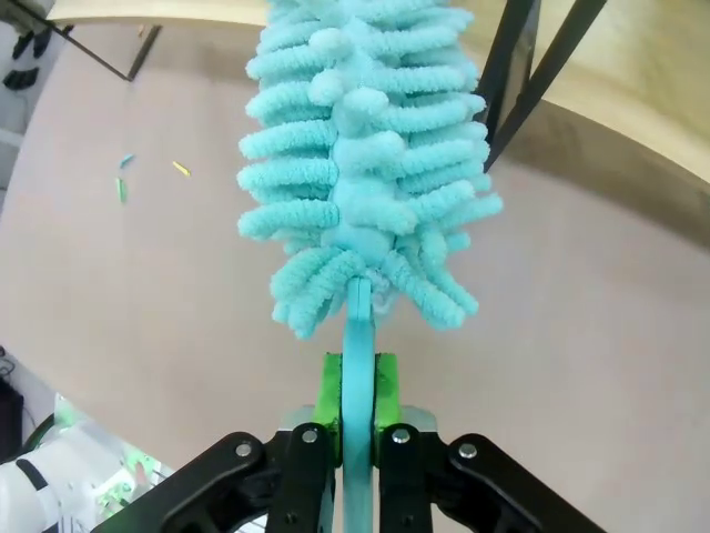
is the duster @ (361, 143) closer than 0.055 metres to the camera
No.
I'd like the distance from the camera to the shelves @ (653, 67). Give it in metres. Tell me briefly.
The shelves @ (653, 67) appears at a camera distance of 0.186 metres.
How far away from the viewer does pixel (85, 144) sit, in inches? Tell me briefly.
The distance between the lens and pixel (85, 144) is 16.6 inches.
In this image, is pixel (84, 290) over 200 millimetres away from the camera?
Yes.
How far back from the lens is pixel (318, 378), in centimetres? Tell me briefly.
From where the picture was taken, pixel (318, 378) is about 37.5 centimetres away.
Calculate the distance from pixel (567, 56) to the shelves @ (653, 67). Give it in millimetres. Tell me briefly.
The straight-line distance between pixel (567, 56) and the shelves @ (653, 67) is 89 millimetres.
